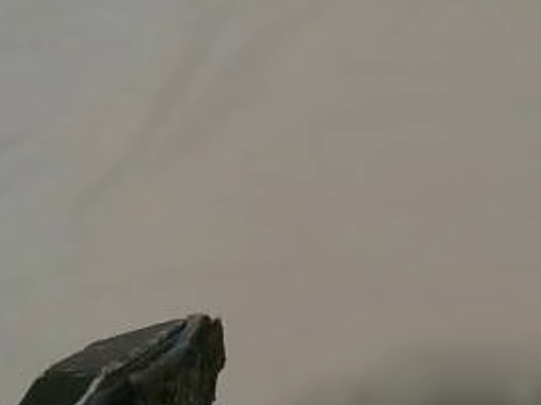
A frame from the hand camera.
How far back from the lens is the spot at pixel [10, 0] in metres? 0.373 metres.
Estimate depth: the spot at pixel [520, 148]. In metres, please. 0.256 metres.
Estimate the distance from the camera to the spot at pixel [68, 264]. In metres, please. 0.302 metres.
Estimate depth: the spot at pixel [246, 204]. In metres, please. 0.287 metres.
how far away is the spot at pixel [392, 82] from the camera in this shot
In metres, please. 0.285 metres.
